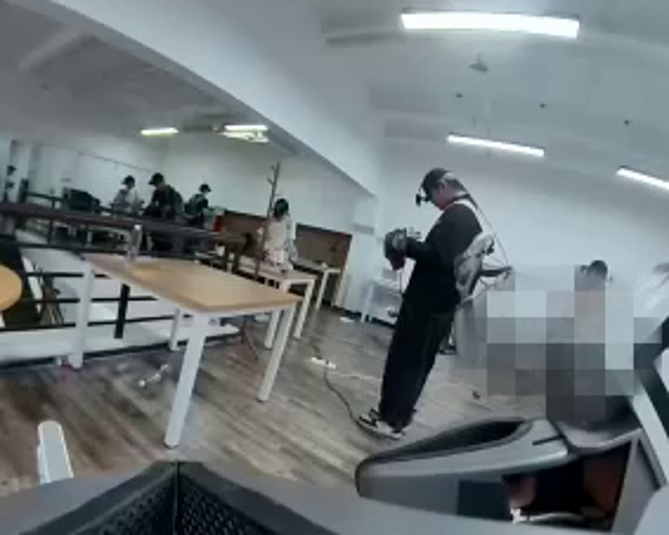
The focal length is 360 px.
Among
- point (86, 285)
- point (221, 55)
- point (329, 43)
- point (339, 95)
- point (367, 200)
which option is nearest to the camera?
point (86, 285)

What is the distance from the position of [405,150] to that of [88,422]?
6.219 m

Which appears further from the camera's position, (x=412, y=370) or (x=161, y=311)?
(x=161, y=311)

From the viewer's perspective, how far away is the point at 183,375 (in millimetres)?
1438

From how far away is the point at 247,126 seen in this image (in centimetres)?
572.8

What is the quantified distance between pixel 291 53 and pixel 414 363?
3138mm

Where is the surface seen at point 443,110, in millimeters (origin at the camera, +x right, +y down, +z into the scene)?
(1636, -2177, 5246)

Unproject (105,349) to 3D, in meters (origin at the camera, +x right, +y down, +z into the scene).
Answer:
(-1.505, 0.568, 2.026)

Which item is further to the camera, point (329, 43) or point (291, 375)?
point (329, 43)

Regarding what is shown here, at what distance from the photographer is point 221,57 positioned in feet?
8.284

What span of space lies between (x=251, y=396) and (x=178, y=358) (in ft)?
2.194

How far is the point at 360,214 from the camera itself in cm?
645.5

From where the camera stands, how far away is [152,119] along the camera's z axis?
5.687 meters

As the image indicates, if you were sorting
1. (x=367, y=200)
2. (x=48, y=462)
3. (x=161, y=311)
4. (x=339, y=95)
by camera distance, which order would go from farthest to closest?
(x=367, y=200) → (x=339, y=95) → (x=161, y=311) → (x=48, y=462)

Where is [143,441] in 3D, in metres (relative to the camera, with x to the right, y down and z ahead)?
(-0.839, 0.843, 1.403)

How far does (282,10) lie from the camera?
3.171 meters

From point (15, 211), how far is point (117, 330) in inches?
45.88

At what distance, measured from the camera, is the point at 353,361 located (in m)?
3.969

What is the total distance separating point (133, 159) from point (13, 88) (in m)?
3.012

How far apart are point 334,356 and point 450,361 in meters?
2.108

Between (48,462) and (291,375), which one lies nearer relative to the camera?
(48,462)

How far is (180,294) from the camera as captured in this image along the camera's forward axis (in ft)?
4.799

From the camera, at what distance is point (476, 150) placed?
19.852 ft
